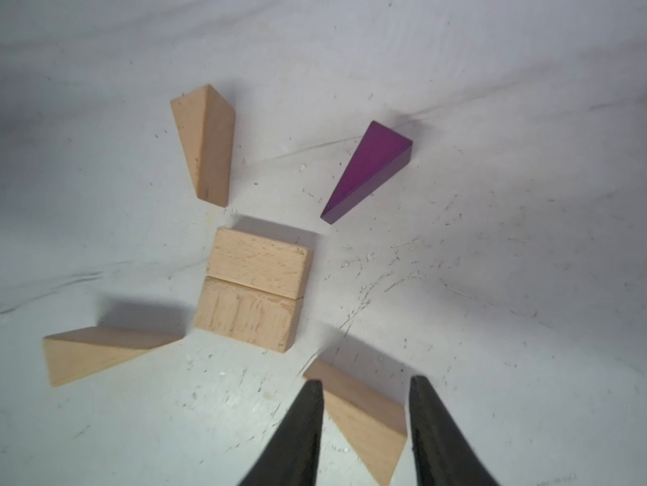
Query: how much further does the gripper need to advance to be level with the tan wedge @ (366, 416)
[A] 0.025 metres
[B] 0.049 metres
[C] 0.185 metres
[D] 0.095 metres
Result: A
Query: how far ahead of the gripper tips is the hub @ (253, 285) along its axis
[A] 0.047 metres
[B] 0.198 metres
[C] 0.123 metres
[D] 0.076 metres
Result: D
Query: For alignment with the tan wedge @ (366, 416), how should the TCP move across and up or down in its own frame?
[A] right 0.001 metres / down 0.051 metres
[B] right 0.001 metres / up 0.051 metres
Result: A
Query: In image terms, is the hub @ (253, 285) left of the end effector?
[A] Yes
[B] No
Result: A
